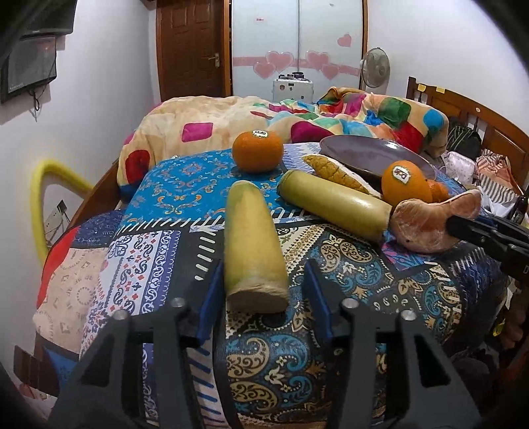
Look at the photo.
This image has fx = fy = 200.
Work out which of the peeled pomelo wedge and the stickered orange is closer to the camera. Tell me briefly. It's the peeled pomelo wedge.
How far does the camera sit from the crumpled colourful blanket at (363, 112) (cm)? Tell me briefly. It's roughly 77.2 cm from the lens.
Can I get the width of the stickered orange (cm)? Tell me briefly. About 6.4 cm across.
